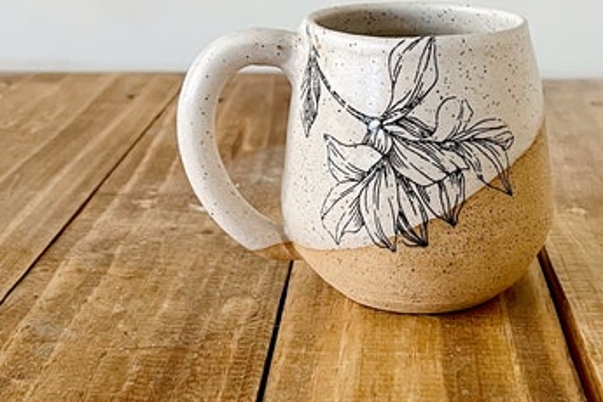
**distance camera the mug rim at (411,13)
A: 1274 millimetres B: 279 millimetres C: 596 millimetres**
C

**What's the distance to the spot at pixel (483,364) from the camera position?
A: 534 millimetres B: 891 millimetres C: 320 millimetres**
A

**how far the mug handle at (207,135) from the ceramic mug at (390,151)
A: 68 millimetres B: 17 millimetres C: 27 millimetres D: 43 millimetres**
A

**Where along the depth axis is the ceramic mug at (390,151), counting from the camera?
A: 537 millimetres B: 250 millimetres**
A

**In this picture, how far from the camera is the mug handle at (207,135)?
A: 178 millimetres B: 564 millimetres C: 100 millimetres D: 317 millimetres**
B

